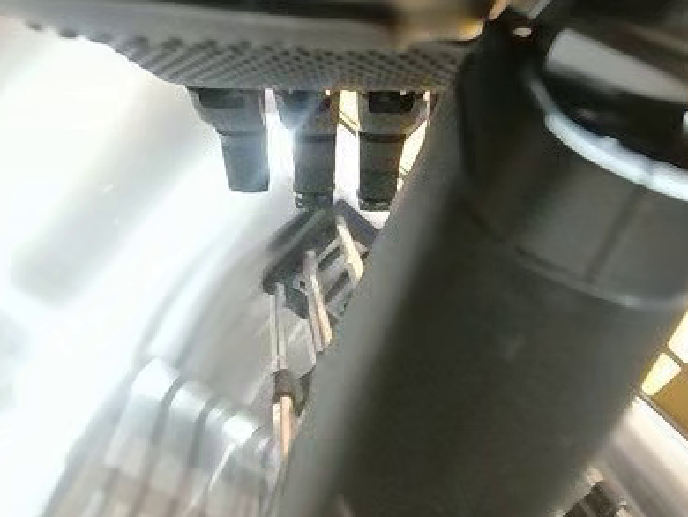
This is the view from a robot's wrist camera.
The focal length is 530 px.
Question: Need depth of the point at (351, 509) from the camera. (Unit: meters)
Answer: 0.073 meters

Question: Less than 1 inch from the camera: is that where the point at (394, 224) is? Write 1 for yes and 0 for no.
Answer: 0

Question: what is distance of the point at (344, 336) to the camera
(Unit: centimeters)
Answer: 7.3 centimeters

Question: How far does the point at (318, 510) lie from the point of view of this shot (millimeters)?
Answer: 77 millimeters

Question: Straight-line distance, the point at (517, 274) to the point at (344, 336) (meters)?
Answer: 0.027 meters

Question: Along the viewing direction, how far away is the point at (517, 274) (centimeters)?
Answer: 5.5 centimeters

